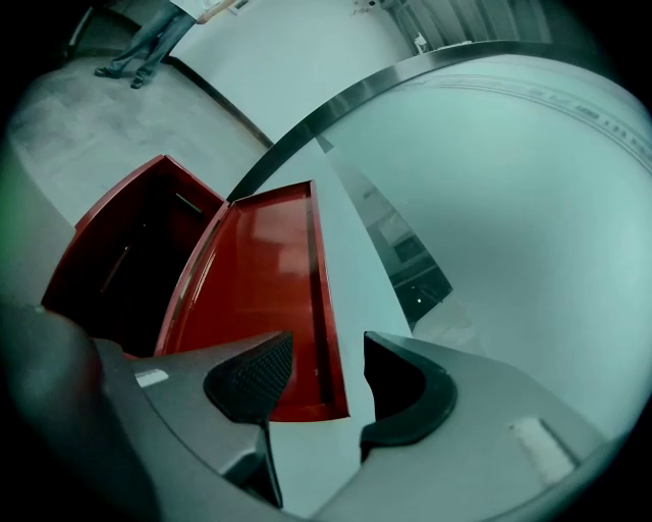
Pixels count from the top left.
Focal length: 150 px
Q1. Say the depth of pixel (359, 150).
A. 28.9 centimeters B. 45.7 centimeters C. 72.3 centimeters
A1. A

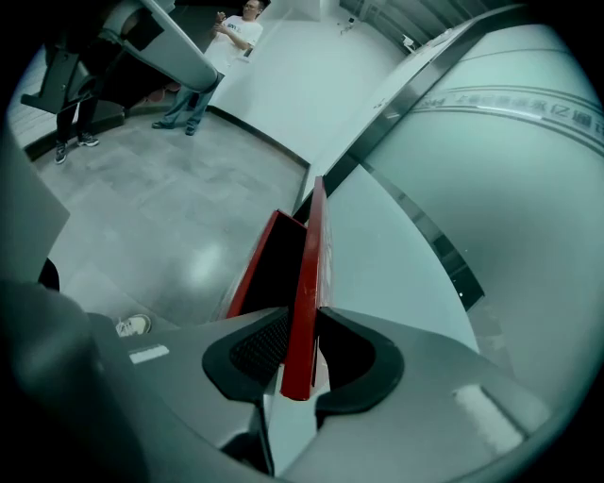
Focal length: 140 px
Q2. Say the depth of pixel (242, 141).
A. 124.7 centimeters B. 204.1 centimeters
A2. B

